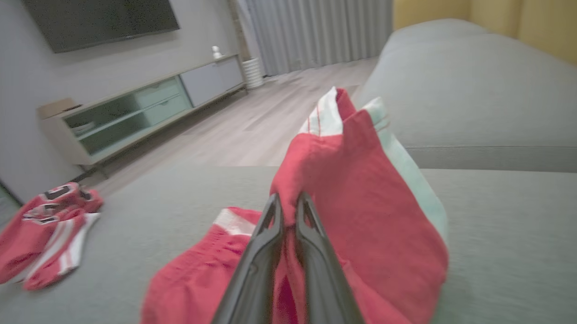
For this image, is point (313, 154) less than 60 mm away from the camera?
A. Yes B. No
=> B. No
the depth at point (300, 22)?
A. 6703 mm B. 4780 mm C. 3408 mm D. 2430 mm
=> C. 3408 mm
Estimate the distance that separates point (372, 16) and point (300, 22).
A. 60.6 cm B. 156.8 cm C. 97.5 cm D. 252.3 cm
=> C. 97.5 cm
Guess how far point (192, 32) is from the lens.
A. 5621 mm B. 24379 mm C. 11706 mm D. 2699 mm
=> D. 2699 mm
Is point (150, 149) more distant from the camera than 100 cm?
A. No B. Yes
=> B. Yes
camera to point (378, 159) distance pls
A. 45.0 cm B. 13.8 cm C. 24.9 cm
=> B. 13.8 cm
